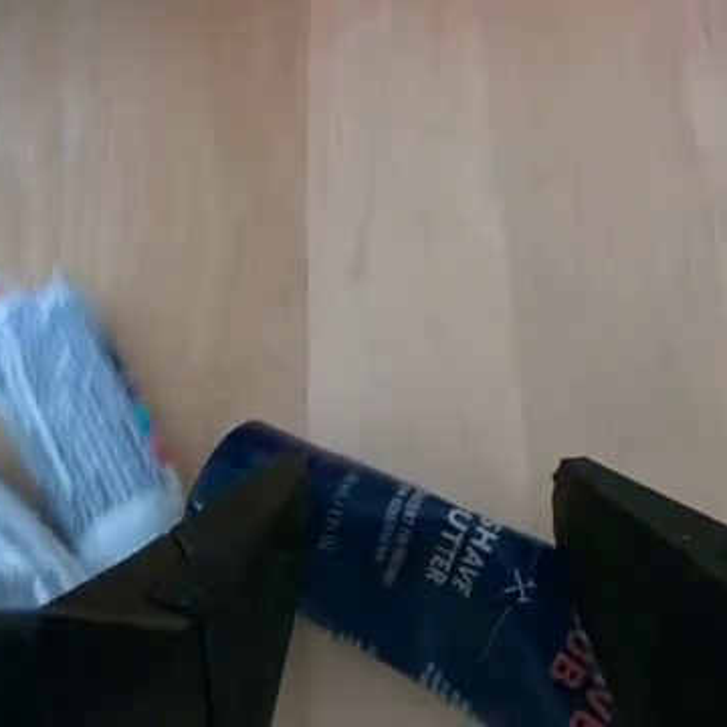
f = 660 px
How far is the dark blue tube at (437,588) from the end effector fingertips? 1.8 cm
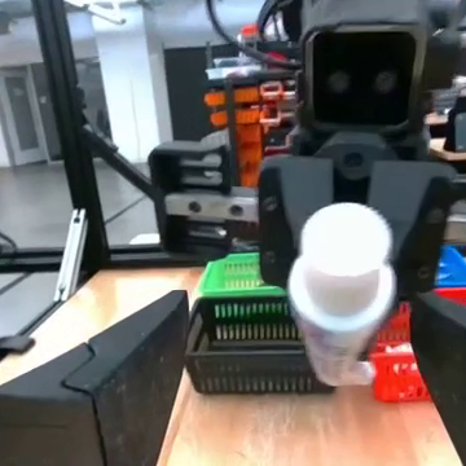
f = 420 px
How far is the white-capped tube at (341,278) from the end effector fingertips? 3.5 cm
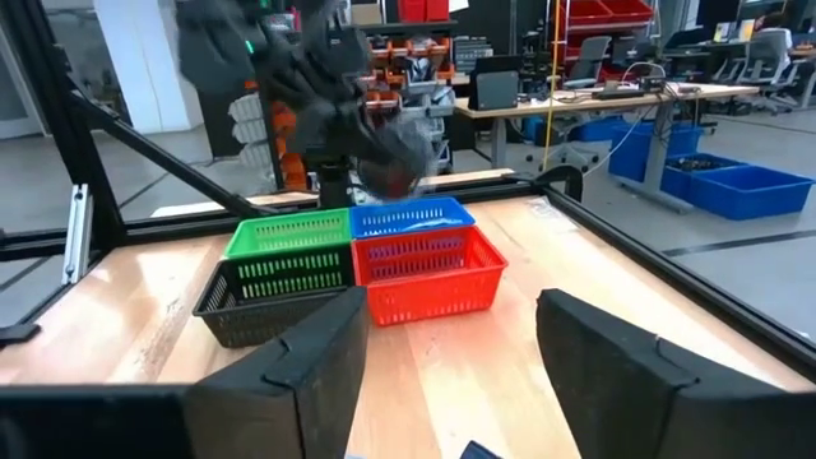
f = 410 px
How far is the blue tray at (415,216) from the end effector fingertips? 44.9 cm
